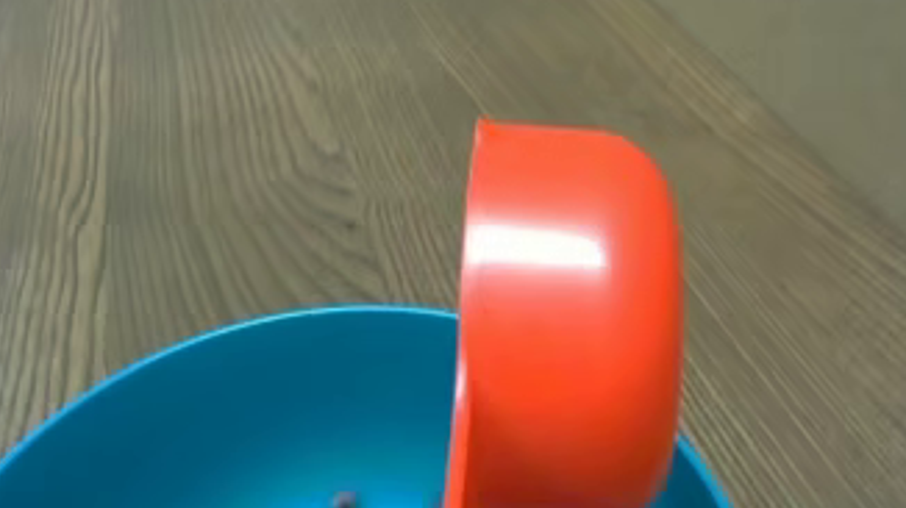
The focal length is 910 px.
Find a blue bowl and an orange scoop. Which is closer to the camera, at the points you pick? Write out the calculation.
Blue bowl: at (287, 409), depth ~ 24.7 cm
Orange scoop: at (565, 409), depth ~ 11.2 cm
Comparison: 11.2 < 24.7
Closer: orange scoop
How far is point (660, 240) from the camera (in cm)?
11.9
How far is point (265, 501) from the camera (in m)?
0.252
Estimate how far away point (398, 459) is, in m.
0.257
